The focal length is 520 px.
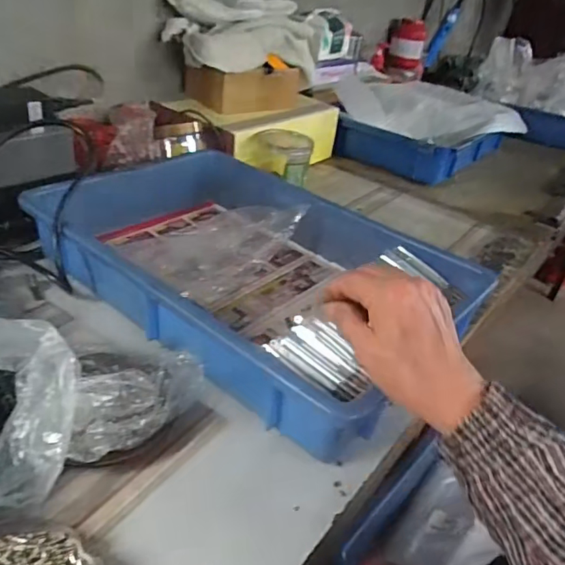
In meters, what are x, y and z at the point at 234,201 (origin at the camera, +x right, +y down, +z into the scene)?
(-0.068, -0.114, 0.736)

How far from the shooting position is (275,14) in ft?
2.741

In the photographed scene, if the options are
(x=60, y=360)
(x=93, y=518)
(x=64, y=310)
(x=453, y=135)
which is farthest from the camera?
(x=453, y=135)

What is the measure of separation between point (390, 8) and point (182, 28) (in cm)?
85.3

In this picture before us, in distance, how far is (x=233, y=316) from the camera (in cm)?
54.5

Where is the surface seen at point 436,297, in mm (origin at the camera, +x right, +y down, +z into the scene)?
(101, 10, 342)

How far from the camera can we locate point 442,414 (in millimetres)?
305

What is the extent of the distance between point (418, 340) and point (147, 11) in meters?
0.712

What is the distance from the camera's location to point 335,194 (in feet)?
3.354

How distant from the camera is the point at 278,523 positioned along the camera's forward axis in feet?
1.207

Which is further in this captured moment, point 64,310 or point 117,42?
point 117,42

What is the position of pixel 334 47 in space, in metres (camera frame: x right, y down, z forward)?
(0.101, -0.459, 1.021)

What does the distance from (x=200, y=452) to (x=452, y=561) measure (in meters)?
0.250

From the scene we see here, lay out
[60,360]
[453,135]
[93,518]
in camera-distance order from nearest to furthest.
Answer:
1. [93,518]
2. [60,360]
3. [453,135]

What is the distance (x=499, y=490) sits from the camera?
0.289 meters

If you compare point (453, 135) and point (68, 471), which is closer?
point (68, 471)

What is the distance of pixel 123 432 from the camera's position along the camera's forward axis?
0.393m

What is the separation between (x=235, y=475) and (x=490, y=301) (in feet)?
1.334

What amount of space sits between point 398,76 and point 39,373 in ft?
4.391

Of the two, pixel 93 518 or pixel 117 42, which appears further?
pixel 117 42

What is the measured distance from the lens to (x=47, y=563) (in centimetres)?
30.7

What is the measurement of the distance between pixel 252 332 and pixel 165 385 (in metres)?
0.123

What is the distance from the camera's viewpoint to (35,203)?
1.861 ft
